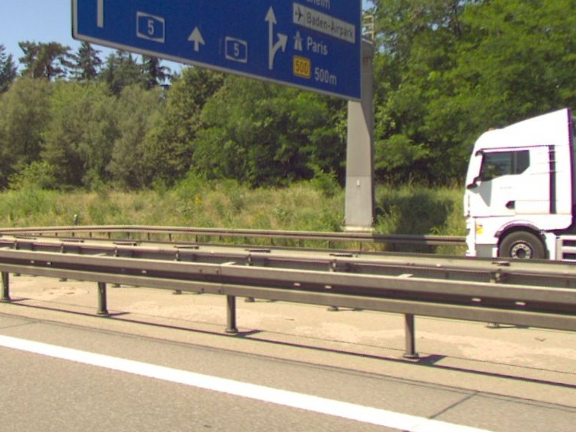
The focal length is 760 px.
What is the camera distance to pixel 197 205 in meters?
36.4

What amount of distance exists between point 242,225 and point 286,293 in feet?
87.5

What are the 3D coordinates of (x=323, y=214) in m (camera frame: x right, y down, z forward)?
(1.35, -0.08, 31.06)

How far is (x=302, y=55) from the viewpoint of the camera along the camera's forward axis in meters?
25.6

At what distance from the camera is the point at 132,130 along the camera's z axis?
223 ft

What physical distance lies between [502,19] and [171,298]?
29.0 metres

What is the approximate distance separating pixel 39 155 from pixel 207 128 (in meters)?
31.3

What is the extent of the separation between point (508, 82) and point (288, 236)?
13.2 m

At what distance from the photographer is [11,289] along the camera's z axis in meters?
11.4

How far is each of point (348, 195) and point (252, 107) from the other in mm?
12168

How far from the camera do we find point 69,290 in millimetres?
11436

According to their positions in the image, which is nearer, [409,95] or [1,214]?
[409,95]

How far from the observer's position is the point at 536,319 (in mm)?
5962

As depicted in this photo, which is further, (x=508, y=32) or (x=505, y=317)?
(x=508, y=32)

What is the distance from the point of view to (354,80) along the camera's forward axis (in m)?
28.8

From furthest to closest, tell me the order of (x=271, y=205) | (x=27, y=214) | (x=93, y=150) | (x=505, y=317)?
1. (x=93, y=150)
2. (x=27, y=214)
3. (x=271, y=205)
4. (x=505, y=317)

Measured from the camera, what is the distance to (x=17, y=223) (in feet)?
139

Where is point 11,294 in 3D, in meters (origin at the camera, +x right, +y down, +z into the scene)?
(-4.11, 1.15, 10.90)

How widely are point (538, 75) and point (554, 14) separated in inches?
174

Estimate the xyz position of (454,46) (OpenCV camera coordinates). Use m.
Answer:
(8.19, -8.28, 39.24)

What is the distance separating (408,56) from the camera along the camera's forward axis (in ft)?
131

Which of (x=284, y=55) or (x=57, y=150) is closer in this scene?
(x=284, y=55)

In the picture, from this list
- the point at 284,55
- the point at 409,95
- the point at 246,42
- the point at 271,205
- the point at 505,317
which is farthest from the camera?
the point at 409,95
